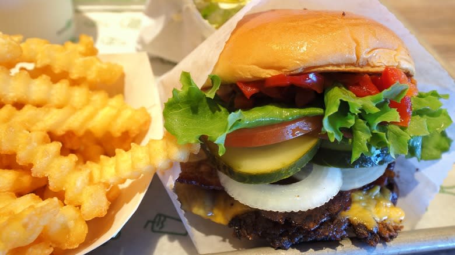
The beef patty @ (299, 220) and the burger @ (305, 128) sit about 4.4 cm from each other.
From the lens, the beef patty @ (299, 220) is about 26.5 cm away.
The onion slice @ (288, 192) lies at roughly 26.4 cm from the camera.
The top bun @ (310, 46) sits 24.7 cm from the camera.
The french fry @ (70, 60) appears at a camera distance of 28.2 cm.
In this image, the depth of the melted cheese slice @ (230, 207) is roughly 28.1 cm.
